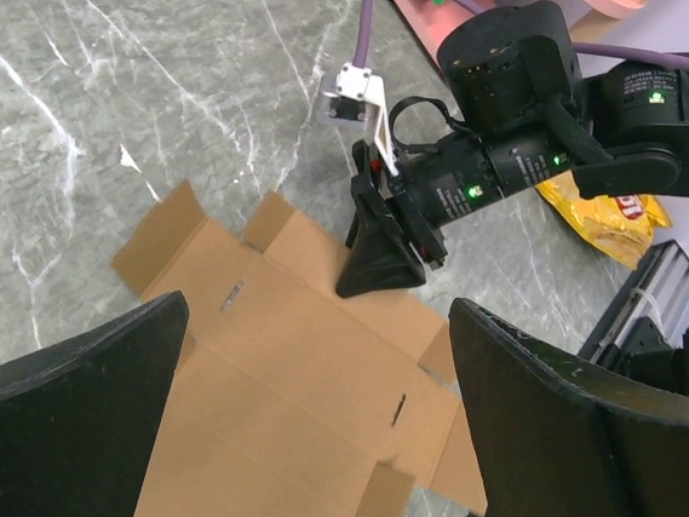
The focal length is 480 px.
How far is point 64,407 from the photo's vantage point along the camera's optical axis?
84mm

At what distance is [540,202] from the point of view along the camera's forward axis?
2.035 ft

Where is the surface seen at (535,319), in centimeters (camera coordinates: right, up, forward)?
(21.8, -6.9, 54.4)

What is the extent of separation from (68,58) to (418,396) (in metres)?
0.42

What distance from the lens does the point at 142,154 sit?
38.7cm

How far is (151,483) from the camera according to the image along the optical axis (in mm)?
316

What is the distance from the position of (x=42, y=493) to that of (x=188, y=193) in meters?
0.31

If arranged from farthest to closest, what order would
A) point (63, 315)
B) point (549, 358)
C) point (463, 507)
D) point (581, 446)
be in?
point (463, 507)
point (63, 315)
point (549, 358)
point (581, 446)

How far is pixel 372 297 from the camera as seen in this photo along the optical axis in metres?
0.43

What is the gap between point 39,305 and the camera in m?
0.32

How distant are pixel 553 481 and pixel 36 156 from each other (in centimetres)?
39.4

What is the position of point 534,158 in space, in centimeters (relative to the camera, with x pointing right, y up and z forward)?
(12.6, 6.7, 31.5)

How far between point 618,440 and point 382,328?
14.92 inches

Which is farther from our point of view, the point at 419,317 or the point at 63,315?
the point at 419,317

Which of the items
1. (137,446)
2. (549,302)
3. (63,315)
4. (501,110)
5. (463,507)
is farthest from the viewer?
(549,302)

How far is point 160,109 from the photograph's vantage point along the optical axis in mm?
408

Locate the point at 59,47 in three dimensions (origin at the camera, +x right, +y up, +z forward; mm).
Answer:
(-237, 175, 382)

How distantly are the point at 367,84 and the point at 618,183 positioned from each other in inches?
6.59

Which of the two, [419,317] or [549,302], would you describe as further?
[549,302]

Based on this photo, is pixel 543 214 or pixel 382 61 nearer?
pixel 382 61

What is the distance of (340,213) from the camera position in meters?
0.46

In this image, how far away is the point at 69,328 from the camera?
32.2cm

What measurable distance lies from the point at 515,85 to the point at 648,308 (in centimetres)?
52.3
